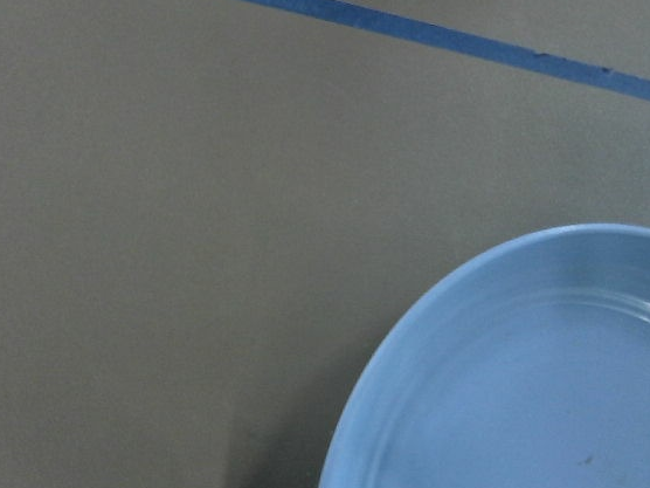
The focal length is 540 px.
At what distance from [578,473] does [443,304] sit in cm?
7.4

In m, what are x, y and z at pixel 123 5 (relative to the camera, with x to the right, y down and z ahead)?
(-0.069, -0.081, 0.187)

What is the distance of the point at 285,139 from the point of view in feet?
0.619

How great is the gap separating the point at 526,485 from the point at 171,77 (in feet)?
0.581

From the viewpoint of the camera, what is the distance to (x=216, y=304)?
0.171 metres

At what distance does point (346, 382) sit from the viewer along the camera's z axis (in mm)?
173

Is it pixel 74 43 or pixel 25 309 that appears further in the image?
pixel 74 43

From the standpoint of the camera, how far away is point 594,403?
18.4cm

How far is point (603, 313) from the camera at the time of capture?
18.9 centimetres

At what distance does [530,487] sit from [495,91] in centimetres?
14.2

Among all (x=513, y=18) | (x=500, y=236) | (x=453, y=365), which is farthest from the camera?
(x=513, y=18)

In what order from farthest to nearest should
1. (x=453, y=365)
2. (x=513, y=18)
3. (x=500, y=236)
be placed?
(x=513, y=18) → (x=500, y=236) → (x=453, y=365)

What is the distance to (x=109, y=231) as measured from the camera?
169 millimetres

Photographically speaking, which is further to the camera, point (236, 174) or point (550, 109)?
point (550, 109)

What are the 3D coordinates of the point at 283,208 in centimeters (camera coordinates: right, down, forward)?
(-1.4, -1.2, 18.3)

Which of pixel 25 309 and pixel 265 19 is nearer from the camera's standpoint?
pixel 25 309

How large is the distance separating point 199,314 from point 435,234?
8.5 cm

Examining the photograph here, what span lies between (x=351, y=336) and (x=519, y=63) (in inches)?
5.08

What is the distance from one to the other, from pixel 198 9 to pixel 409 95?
8.1 centimetres

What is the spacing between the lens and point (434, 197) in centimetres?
19.6

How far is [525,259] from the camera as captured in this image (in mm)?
173

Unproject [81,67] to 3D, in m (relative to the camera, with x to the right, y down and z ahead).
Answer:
(-0.080, -0.058, 0.179)

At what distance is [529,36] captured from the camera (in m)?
0.221
